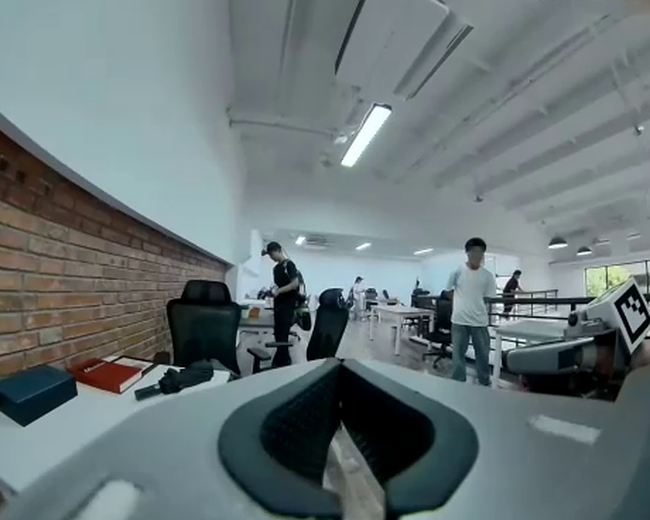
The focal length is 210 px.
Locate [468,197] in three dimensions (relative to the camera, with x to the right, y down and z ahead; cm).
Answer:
(329.5, -145.2, 421.4)

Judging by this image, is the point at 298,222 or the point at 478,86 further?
the point at 298,222

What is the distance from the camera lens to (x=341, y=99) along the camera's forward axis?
2.166m

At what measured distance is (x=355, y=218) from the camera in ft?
12.511

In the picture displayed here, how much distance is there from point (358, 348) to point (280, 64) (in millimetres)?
4117

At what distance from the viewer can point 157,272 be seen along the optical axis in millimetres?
1220

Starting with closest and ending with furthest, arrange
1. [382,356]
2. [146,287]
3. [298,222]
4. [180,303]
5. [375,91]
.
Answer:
[146,287]
[180,303]
[375,91]
[382,356]
[298,222]

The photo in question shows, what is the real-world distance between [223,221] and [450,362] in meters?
3.647

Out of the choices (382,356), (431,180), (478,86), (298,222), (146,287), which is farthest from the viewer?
(431,180)

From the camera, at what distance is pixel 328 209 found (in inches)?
146.99

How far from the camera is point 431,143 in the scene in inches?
117.05

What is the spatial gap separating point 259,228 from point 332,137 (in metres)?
1.979

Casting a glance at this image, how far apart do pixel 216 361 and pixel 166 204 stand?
3.471 ft

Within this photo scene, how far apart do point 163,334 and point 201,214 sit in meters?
0.994

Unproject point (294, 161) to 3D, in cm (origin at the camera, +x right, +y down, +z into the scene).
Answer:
(-53.1, -169.0, 345.2)

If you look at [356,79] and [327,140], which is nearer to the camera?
[356,79]

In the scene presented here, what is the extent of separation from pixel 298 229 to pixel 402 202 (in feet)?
6.902

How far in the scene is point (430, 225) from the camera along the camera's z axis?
4081 millimetres

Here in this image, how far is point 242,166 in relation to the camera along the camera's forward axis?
9.951 feet

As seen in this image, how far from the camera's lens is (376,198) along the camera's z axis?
3.900 meters

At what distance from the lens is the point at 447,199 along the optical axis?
4.156 metres

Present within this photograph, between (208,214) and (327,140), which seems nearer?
(208,214)

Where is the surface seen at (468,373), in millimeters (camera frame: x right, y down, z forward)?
(1817, 1469, 2211)
